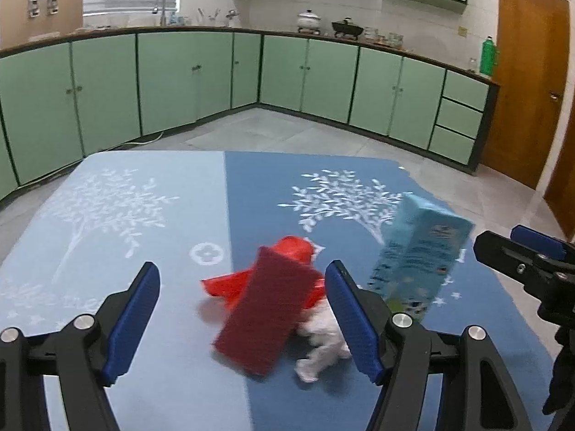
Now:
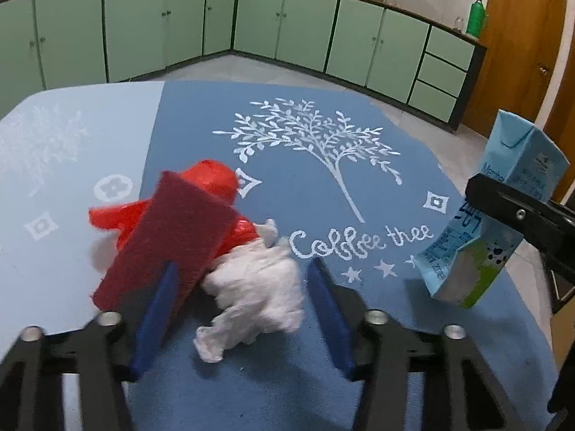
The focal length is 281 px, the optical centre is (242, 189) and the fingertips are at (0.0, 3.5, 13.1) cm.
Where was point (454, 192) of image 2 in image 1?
[470, 245]
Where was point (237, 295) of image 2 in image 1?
[325, 338]
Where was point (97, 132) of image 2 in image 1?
[177, 201]
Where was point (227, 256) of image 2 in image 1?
[314, 309]
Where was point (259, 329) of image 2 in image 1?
[339, 357]
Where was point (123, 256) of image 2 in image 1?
[236, 313]
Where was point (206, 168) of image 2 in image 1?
[290, 242]
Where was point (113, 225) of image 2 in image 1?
[225, 290]
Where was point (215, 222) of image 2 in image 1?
[305, 284]
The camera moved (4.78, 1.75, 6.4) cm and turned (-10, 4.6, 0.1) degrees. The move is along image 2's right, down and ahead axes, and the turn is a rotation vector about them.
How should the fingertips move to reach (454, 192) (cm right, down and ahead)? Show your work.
Match in image 1: (470, 245)
Lens distortion: too large to triangulate
Estimated depth ~ 23.5 cm
Right of the camera ~ 22.4 cm
Down from the camera ~ 0.3 cm
Offset = (right, down, depth) - fingertips = (22.4, 0.3, 23.5) - (0.0, 3.5, 13.1) = (22.4, -3.2, 10.4) cm
Between the fingers? no
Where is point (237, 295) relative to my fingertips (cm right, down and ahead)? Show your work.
Match in image 1: (325, 338)
Lens distortion: too large to triangulate
Estimated depth ~ 11.2 cm
Right of the camera ~ -0.2 cm
Down from the camera ~ 4.4 cm
Offset = (right, down, depth) - fingertips = (-0.2, 4.4, 11.2) - (0.0, 3.5, 13.1) = (-0.2, 0.9, -1.9) cm
Between the fingers? yes
